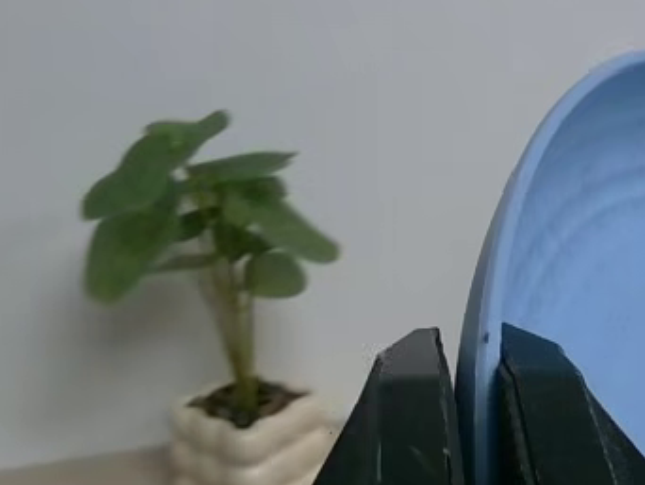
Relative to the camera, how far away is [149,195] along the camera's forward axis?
46.3cm

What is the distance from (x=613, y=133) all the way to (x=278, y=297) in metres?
0.408

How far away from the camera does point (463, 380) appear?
0.271ft

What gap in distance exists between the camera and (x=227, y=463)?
19.74 inches

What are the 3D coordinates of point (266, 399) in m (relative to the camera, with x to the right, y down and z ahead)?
(-0.040, 0.114, 0.544)

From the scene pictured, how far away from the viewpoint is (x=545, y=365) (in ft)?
0.256

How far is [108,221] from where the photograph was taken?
19.11 inches

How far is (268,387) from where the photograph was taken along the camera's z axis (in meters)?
0.556

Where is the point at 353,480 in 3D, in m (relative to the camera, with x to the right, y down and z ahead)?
(0.003, 0.022, 0.067)

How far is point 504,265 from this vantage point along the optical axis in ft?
0.301

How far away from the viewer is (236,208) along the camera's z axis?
478 mm

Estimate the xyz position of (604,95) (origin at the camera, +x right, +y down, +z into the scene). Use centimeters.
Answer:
(5.2, -2.8, 13.7)

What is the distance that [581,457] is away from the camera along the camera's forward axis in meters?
0.066
